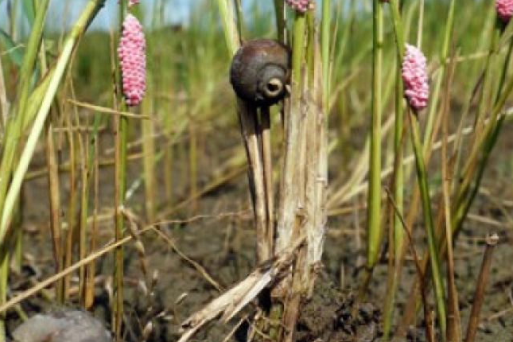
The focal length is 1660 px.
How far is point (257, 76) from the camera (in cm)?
61.3
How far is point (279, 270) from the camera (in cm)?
62.2
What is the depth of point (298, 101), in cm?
61.9
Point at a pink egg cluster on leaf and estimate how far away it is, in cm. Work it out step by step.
Pixel: (132, 60)
Endpoints: (131, 15), (134, 105)
Size in pixels = sqrt((134 - 131)^2 + (105 - 15)^2) = 90 px
Actual size ≈ 3.5 cm
Depth = focal length * actual size / size in pixels = 1660 * 3.5 / 90 = 64.6 cm
